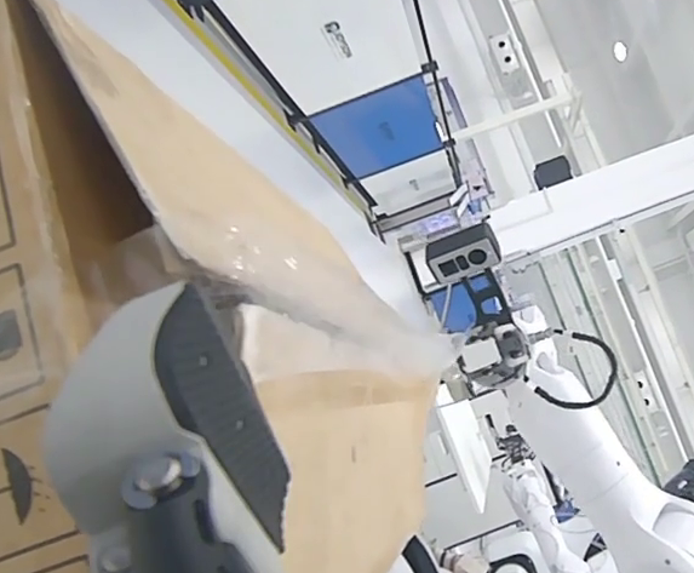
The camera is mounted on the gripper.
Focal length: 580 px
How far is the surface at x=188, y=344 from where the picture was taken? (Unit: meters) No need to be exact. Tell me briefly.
Looking through the camera, the surface at x=188, y=344 is about 0.10 m away.
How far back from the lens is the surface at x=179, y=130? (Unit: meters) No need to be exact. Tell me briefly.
Seen from the camera, the surface at x=179, y=130 lies at a depth of 0.25 m.
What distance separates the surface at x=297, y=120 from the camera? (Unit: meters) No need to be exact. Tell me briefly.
The surface at x=297, y=120 sits 4.18 m from the camera.
